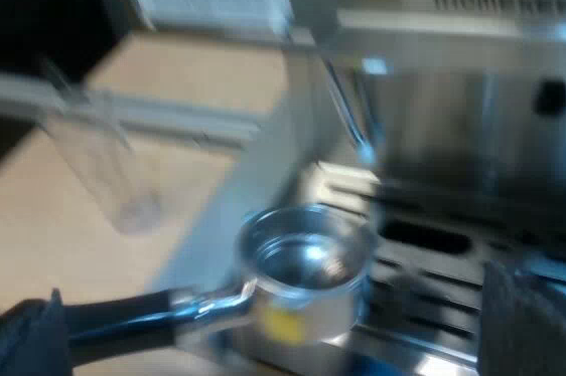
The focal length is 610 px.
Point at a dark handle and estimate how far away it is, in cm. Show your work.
Pixel: (112, 328)
Edges: (117, 301), (125, 353)
Apparent span = sqrt((125 - 117)^2 + (353 - 301)^2) = 53 px
Physical span: about 2.2 cm
Depth = focal length * physical span / apparent span = 610 * 2.2 / 53 = 25.3 cm
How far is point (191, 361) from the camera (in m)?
0.424
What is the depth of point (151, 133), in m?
0.628
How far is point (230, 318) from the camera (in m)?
0.270
